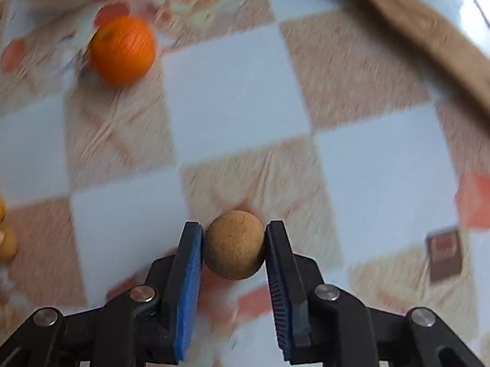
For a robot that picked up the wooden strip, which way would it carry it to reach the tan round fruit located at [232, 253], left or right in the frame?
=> left
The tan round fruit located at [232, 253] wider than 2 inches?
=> No
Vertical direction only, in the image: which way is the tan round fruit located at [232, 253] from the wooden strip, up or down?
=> down
